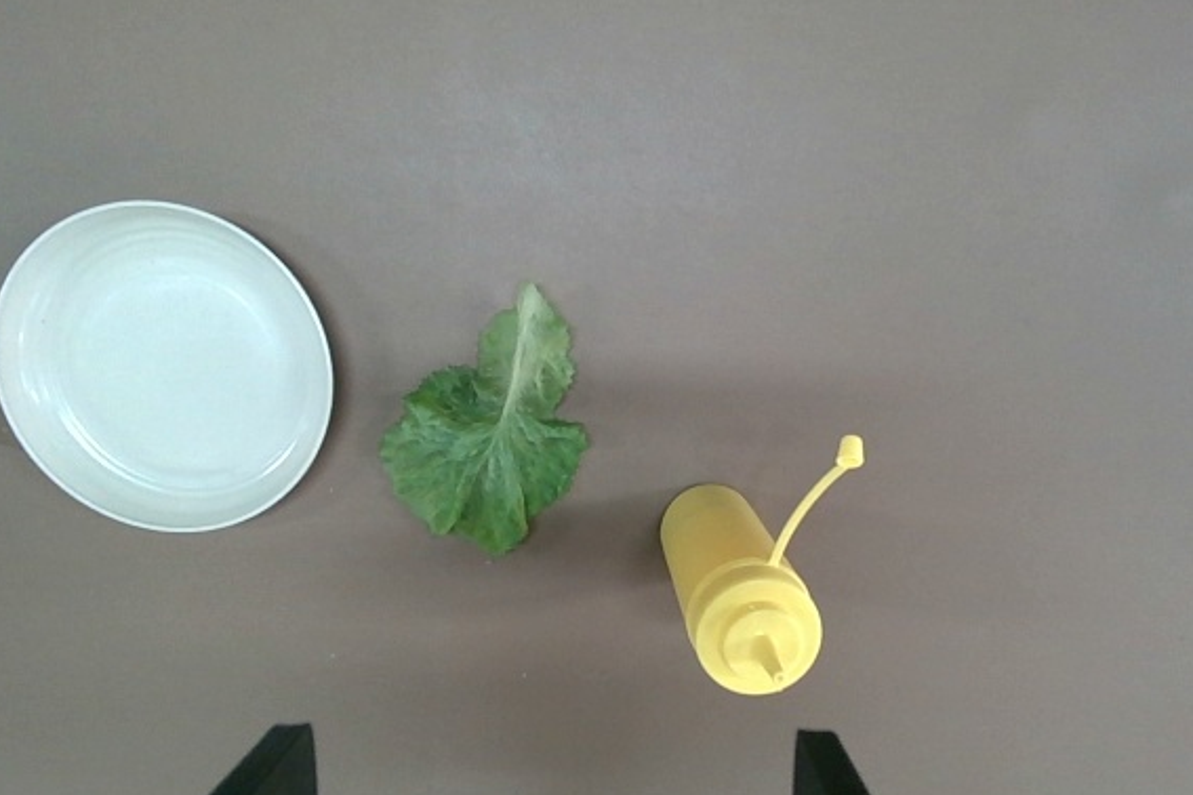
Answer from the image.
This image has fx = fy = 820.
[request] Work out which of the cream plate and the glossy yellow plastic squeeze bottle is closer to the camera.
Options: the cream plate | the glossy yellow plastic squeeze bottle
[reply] the glossy yellow plastic squeeze bottle
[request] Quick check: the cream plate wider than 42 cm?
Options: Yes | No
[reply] No
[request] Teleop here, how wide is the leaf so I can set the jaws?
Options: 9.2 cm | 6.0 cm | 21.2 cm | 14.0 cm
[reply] 14.0 cm
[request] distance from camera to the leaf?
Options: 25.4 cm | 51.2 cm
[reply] 51.2 cm
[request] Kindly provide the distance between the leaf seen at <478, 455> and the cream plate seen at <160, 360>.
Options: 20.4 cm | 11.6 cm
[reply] 20.4 cm
